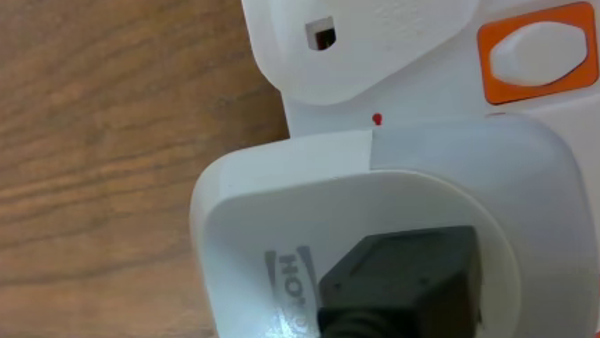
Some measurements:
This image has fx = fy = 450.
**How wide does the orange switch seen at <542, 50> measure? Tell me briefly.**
Looks like 2 centimetres.

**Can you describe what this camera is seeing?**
It is a close-up of white plastic pieces lying on a brown wooden-looking surface. One piece has a white button set in an orange square, and another carries grey lettering. A blurry dark object covers part of the view near the bottom.

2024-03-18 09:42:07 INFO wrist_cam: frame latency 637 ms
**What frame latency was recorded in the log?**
The log recorded a frame latency of 637 ms.

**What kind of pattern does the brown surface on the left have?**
It has a streaky wood grain pattern with darker lines running across it.

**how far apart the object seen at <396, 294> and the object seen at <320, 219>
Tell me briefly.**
Estimated: 3 centimetres.

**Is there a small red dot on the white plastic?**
Yes, there is a small red dot on it.

